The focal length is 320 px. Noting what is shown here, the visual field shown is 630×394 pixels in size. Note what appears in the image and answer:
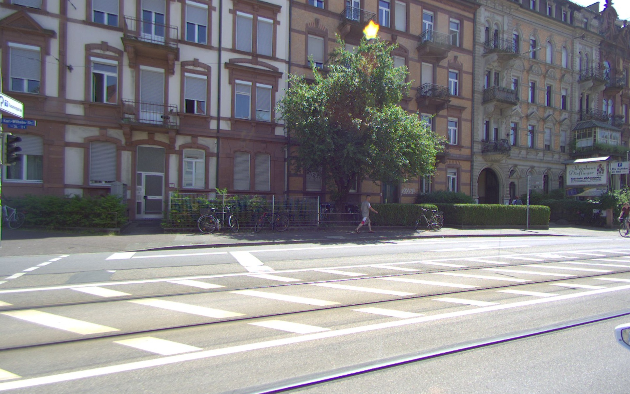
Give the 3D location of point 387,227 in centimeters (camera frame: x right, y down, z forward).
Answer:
(344, 131, 1585)

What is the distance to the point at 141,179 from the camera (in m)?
16.2

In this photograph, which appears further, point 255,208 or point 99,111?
point 99,111

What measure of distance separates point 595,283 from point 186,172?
16637mm

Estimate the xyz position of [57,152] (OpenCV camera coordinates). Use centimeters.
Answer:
(-1164, -202, 1449)

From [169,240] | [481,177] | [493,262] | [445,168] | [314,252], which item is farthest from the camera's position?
[481,177]

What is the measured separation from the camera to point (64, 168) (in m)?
14.7

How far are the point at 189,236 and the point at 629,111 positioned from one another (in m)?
45.4

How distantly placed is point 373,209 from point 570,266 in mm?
7461

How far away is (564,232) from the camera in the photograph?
53.2 ft

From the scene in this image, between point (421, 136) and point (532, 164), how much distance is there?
17941 millimetres

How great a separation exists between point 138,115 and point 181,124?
1994 millimetres

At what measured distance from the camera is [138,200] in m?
16.2

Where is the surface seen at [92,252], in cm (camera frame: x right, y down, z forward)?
(-631, 144, 907)

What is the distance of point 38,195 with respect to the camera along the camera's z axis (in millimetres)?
13387

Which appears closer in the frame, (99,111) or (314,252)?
(314,252)

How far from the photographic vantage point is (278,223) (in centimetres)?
1364

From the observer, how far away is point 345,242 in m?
11.3

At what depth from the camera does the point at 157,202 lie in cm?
1649

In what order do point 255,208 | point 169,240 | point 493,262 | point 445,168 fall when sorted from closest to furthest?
point 493,262 → point 169,240 → point 255,208 → point 445,168

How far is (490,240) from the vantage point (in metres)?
12.1

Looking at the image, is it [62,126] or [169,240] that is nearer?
[169,240]

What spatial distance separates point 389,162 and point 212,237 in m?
7.89
